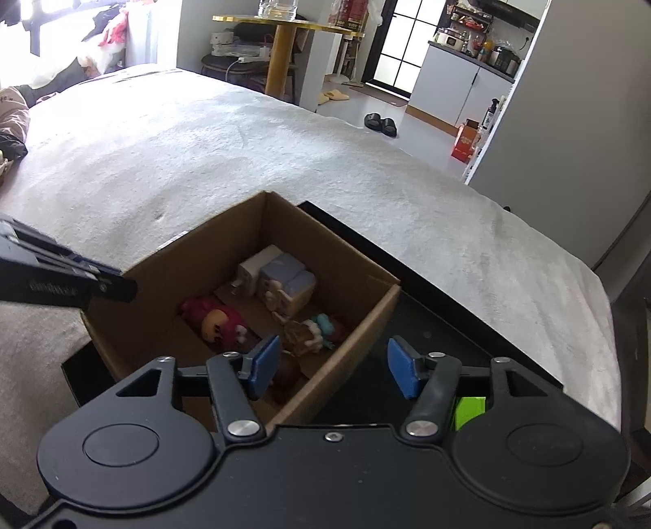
### The cardboard box @ column 228, row 248 and the spot at pixel column 315, row 66: which of them is farther from the lens?
The spot at pixel column 315, row 66 is farther.

### For the log: distance between the green block @ column 469, row 411 and the black tray @ column 431, row 321, in cm? No need to be exact.
~13 cm

### Kindly provide the distance between the white charger @ column 254, row 267 and the yellow table @ column 284, row 36. (in cm) No need to be exact.
The distance is about 105 cm.

### Give me the depth of the black tray @ column 431, row 321. (in cm) No need to be exact.
Somewhere near 35 cm.

### The green block @ column 469, row 411 nearer to the lens than the yellow table @ column 284, row 36? True or false?
True.

